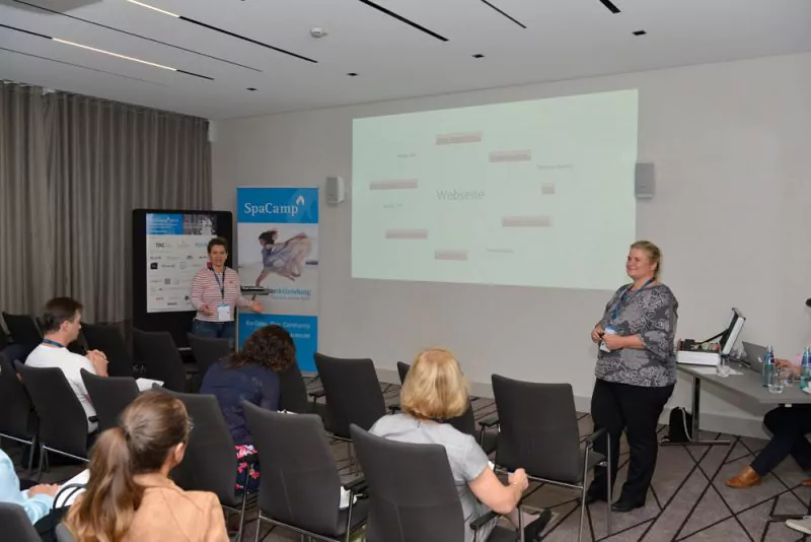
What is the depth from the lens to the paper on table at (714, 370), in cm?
465.0
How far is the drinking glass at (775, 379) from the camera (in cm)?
409.8
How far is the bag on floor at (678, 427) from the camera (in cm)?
532.0
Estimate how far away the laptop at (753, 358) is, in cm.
468.8
